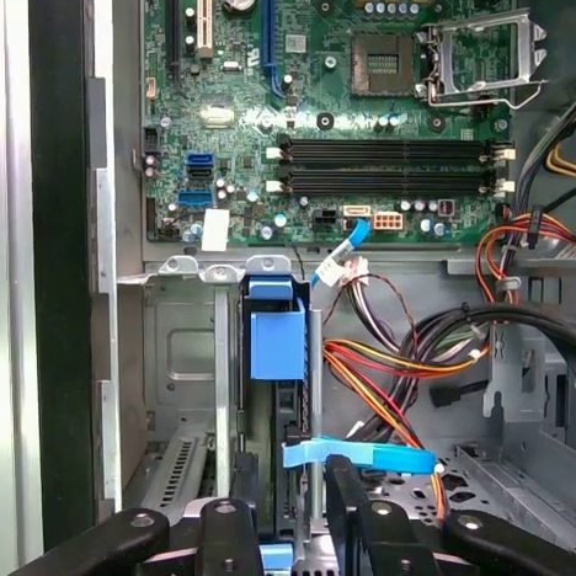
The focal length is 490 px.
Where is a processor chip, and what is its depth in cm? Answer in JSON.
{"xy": [382, 58], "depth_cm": 32.0}
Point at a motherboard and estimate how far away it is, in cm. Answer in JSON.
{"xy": [289, 120], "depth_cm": 32.2}
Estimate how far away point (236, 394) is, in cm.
19.4
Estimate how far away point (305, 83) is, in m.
0.32
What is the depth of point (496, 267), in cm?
31.3
